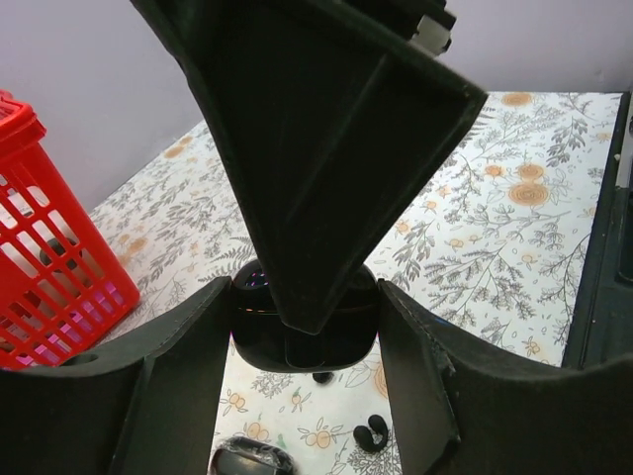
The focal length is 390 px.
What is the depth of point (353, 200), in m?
0.100
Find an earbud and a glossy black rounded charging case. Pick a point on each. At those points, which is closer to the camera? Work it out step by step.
Earbud: pixel (363, 437), depth ≈ 28.8 cm
Glossy black rounded charging case: pixel (273, 346), depth ≈ 13.1 cm
Compare the depths: 13.1 < 28.8
Answer: glossy black rounded charging case
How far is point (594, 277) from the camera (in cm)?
33.9
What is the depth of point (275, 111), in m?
0.091
